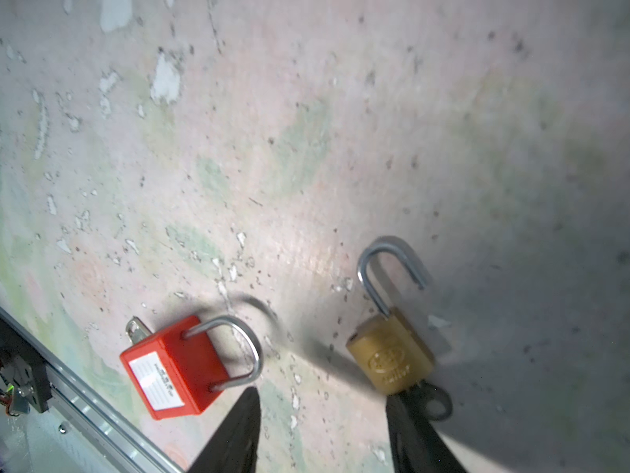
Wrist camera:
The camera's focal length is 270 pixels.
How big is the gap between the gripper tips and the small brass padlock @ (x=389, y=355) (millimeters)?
32 mm.
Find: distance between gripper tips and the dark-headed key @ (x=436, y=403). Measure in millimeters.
40 mm.
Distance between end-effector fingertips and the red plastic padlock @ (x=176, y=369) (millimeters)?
67 mm.
